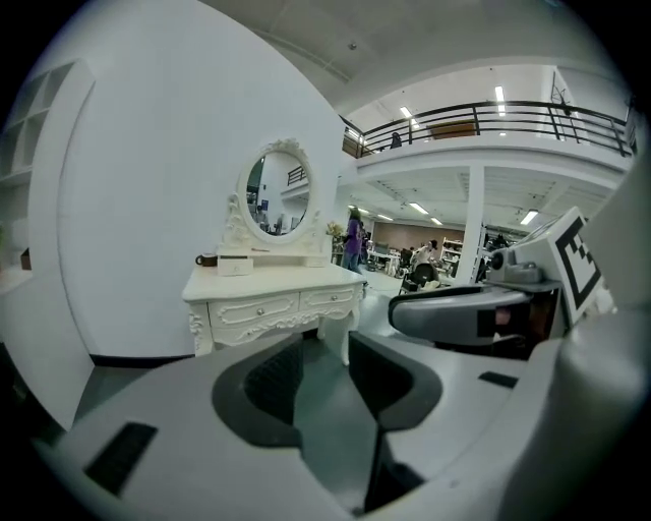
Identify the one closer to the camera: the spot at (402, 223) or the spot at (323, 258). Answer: spot at (323, 258)
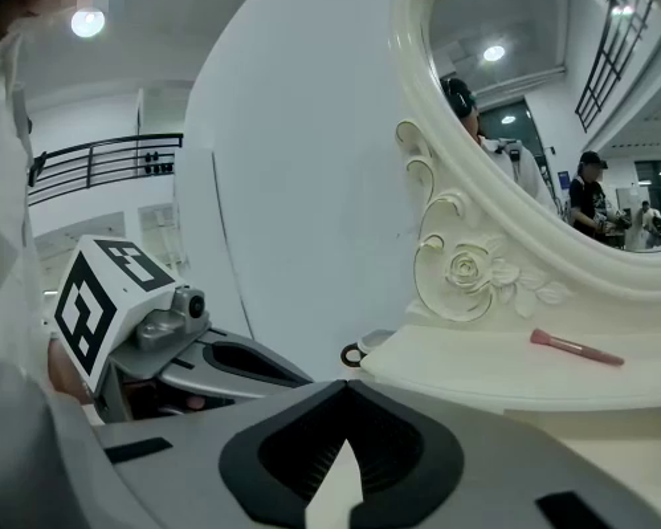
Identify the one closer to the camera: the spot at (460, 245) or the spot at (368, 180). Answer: spot at (460, 245)
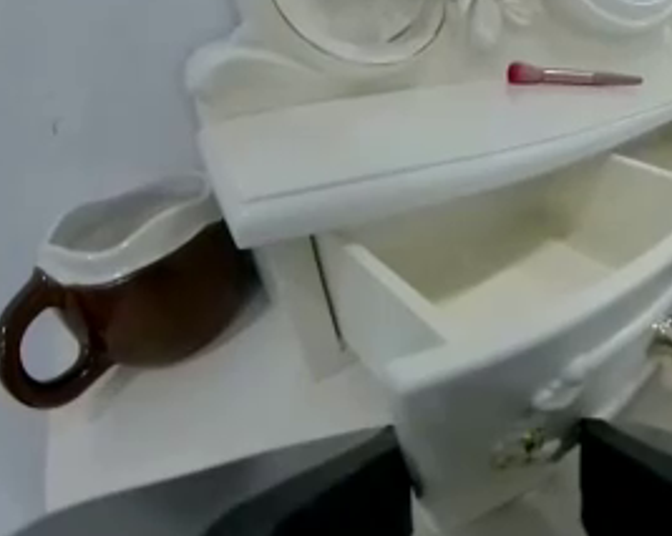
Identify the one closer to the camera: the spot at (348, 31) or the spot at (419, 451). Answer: spot at (419, 451)
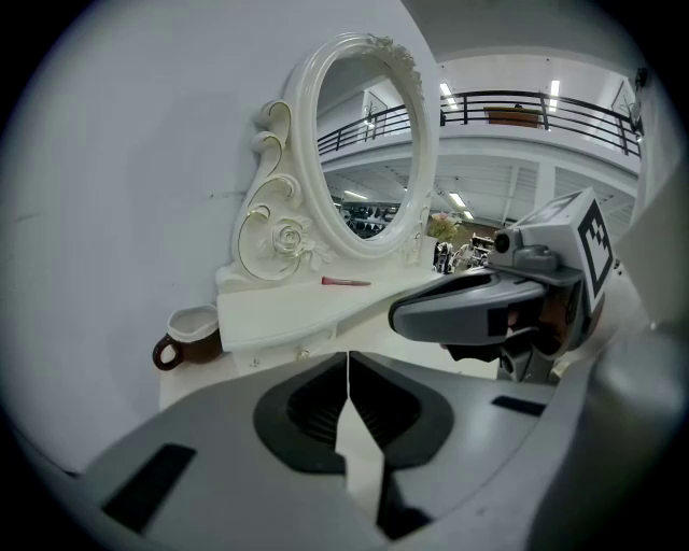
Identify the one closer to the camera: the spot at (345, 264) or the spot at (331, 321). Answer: spot at (331, 321)
